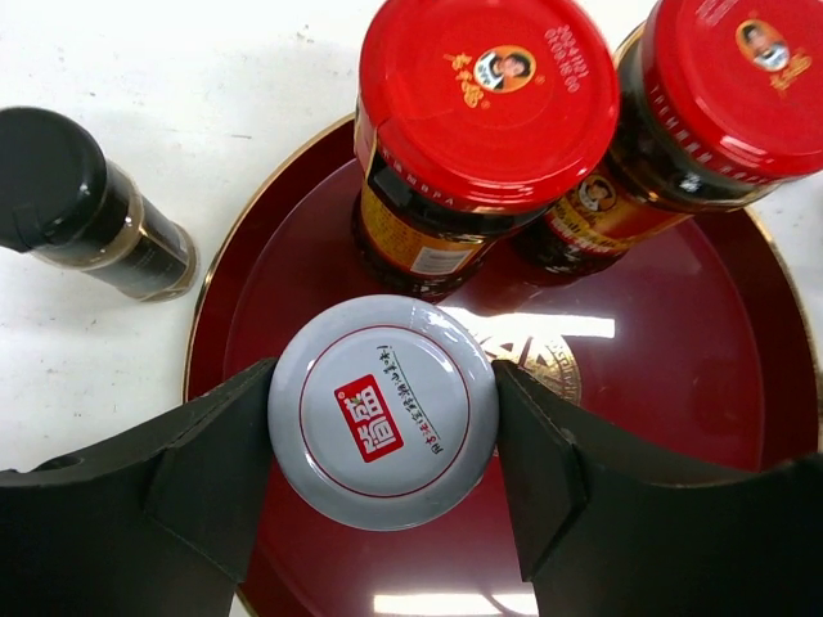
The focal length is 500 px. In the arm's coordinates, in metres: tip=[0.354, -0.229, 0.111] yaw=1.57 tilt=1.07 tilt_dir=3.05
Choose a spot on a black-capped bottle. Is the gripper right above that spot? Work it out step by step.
Black-capped bottle: pixel (90, 206)
Going straight down, the gripper lands at: (386, 371)
Error right in the picture: about -0.085 m
Error up in the picture: about 0.047 m
Picture right, in the arm's axes = (cos(yaw), sin(yaw)) = (cos(1.57), sin(1.57)) = (0.001, 1.000)
Picture up, in the arm's axes = (-sin(yaw), cos(yaw)) = (-1.000, 0.001)
Move = error right * picture right + error up * picture up = -0.085 * (0.001, 1.000) + 0.047 * (-1.000, 0.001) = (-0.047, -0.085) m
New position = tip + move = (0.354, -0.229) + (-0.047, -0.085) = (0.307, -0.314) m
Distance to move = sqrt((-0.047)^2 + (-0.085)^2) = 0.097 m
Lined up (within 0.02 m)? 0.097 >= 0.02, so no
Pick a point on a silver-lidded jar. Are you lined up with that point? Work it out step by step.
Silver-lidded jar: pixel (382, 411)
Going straight down, the gripper lands at: (386, 371)
Error right in the picture: about -0.003 m
Error up in the picture: about -0.011 m
Picture right, in the arm's axes = (cos(yaw), sin(yaw)) = (cos(1.57), sin(1.57)) = (0.001, 1.000)
Picture up, in the arm's axes = (-sin(yaw), cos(yaw)) = (-1.000, 0.001)
Move = error right * picture right + error up * picture up = -0.003 * (0.001, 1.000) + (-0.011) * (-1.000, 0.001) = (0.011, -0.003) m
New position = tip + move = (0.354, -0.229) + (0.011, -0.003) = (0.365, -0.232) m
Distance to move = sqrt(0.011^2 + (-0.003)^2) = 0.011 m
Lined up (within 0.02 m)? 0.011 < 0.02, so yes
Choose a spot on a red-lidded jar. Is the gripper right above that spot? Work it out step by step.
Red-lidded jar: pixel (486, 97)
Going straight down, the gripper lands at: (386, 371)
Error right in the picture: about 0.019 m
Error up in the picture: about 0.063 m
Picture right, in the arm's axes = (cos(yaw), sin(yaw)) = (cos(1.57), sin(1.57)) = (0.001, 1.000)
Picture up, in the arm's axes = (-sin(yaw), cos(yaw)) = (-1.000, 0.001)
Move = error right * picture right + error up * picture up = 0.019 * (0.001, 1.000) + 0.063 * (-1.000, 0.001) = (-0.063, 0.019) m
New position = tip + move = (0.354, -0.229) + (-0.063, 0.019) = (0.291, -0.210) m
Distance to move = sqrt((-0.063)^2 + 0.019^2) = 0.066 m
Lined up (within 0.02 m)? 0.066 >= 0.02, so no
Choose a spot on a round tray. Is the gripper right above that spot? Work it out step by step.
Round tray: pixel (669, 373)
Going straight down, the gripper lands at: (386, 371)
Error right in the picture: about 0.162 m
Error up in the picture: about 0.007 m
Picture right, in the arm's axes = (cos(yaw), sin(yaw)) = (cos(1.57), sin(1.57)) = (0.001, 1.000)
Picture up, in the arm's axes = (-sin(yaw), cos(yaw)) = (-1.000, 0.001)
Move = error right * picture right + error up * picture up = 0.162 * (0.001, 1.000) + 0.007 * (-1.000, 0.001) = (-0.007, 0.162) m
New position = tip + move = (0.354, -0.229) + (-0.007, 0.162) = (0.347, -0.067) m
Distance to move = sqrt((-0.007)^2 + 0.162^2) = 0.162 m
Lined up (within 0.02 m)? 0.162 >= 0.02, so no
